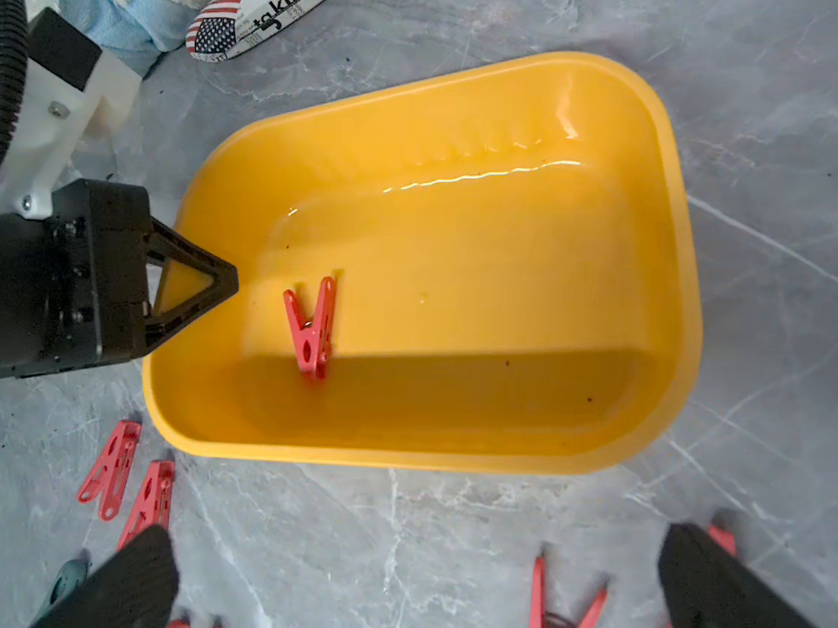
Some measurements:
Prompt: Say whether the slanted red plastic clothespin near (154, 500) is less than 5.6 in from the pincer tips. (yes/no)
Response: No.

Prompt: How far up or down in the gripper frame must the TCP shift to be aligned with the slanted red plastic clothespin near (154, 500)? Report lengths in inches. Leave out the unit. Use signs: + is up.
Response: -6.4

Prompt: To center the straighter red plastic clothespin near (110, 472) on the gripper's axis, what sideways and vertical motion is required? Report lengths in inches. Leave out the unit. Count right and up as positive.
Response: -7.5, -6.5

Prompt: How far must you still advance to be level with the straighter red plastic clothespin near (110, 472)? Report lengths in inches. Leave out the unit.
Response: 6.6

